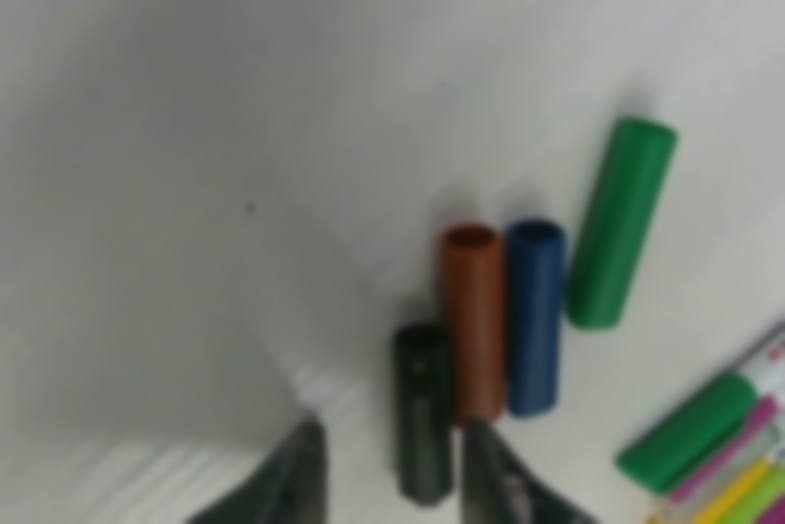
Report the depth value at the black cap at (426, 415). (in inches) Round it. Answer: 6
